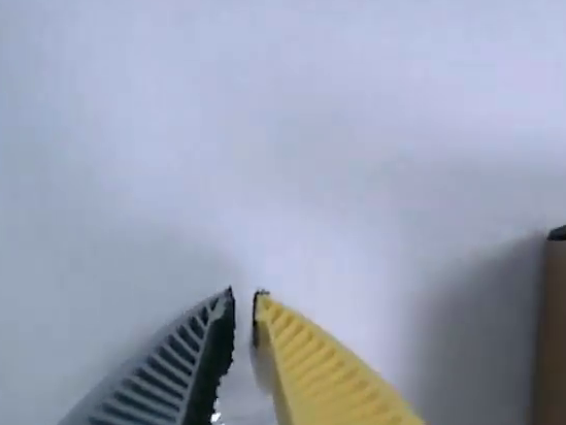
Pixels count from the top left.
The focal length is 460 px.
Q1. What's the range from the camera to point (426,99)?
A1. Approx. 0.149 m.

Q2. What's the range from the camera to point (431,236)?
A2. Approx. 0.146 m.

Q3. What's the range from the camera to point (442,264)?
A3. Approx. 0.146 m.

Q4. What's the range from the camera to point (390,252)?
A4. Approx. 0.146 m.

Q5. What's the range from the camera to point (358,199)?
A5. Approx. 0.146 m.

